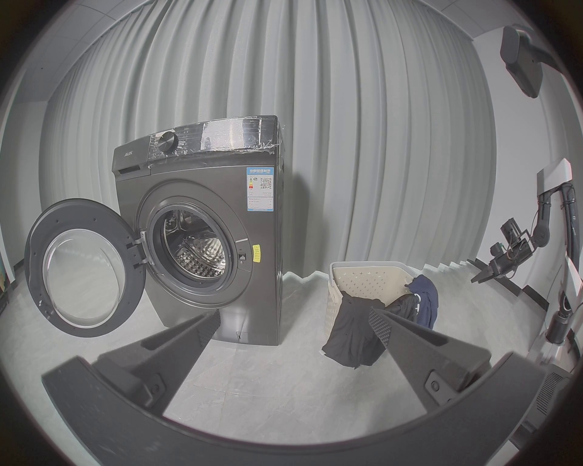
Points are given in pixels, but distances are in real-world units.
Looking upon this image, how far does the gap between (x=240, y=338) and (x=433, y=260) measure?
163.5 centimetres

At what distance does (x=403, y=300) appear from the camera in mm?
433

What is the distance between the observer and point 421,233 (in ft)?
3.504

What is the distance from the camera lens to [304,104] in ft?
2.461

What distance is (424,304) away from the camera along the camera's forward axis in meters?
0.407

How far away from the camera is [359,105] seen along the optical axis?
0.722 m

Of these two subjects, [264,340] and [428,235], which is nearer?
[264,340]

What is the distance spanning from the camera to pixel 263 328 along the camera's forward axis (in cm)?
54.5

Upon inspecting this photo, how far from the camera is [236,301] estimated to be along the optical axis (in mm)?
498

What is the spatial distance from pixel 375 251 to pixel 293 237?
2.038ft

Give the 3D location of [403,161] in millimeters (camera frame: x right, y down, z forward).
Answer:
(726, -461, 833)

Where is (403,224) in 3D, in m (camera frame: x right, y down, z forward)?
(0.837, -0.064, 1.031)

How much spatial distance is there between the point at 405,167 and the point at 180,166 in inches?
46.20

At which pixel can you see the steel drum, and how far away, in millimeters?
[197,243], 745 millimeters

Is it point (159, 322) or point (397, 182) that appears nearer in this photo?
point (159, 322)

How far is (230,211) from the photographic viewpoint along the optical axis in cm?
40.0

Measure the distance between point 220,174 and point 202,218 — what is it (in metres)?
0.132

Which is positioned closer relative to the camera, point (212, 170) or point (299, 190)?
point (212, 170)
